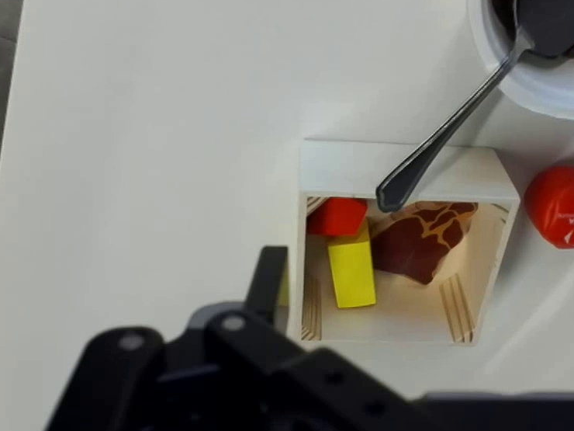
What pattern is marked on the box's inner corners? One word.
Stripes
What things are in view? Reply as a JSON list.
["spoon", "white bowl", "open box", "yellow block", "red block", "brown patterned object", "shiny red object", "white table", "black gripper"]
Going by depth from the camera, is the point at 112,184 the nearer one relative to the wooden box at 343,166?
no
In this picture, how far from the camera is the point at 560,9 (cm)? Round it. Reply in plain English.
The camera is 30 cm from the point at 560,9.
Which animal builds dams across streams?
Beavers build dams across streams.
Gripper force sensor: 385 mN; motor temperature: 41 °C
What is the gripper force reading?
The gripper force sensor reads 385 mN.
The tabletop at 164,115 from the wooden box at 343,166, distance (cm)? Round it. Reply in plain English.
Roughly 12 cm in a straight line.
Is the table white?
Yes, it's white.
